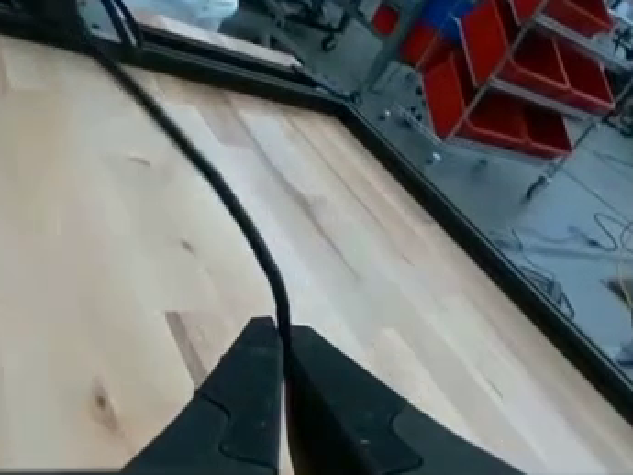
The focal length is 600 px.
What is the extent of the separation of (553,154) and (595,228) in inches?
26.88

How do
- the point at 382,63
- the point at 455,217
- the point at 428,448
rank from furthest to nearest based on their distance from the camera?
the point at 382,63 → the point at 455,217 → the point at 428,448

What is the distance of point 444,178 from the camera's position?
3.398 m

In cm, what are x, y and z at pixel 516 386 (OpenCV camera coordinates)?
(14.0, 10.6, 44.7)

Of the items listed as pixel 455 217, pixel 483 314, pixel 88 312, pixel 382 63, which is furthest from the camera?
pixel 382 63

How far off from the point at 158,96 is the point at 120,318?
0.297 metres

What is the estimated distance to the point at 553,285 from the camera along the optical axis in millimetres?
2918

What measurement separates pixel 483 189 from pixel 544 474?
3.353m

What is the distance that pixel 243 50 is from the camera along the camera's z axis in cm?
76.9

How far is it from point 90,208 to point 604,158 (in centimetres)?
586.4

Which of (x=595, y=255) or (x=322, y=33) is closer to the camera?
(x=595, y=255)

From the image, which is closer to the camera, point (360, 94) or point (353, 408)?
point (353, 408)

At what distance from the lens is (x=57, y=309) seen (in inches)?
10.91

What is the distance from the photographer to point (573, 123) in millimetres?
3782

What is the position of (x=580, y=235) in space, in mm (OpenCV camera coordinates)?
(1543, -8, 3792)

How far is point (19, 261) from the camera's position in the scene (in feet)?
0.944

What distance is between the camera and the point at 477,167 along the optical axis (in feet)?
12.713

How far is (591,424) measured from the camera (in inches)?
18.07

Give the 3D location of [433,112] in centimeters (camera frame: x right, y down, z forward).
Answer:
(60.0, -65.6, 326.3)

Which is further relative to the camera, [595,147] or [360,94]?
[595,147]

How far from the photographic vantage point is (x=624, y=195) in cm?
505.0

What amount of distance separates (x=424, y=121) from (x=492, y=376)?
9.958 feet

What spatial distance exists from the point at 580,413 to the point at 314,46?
3.961 metres
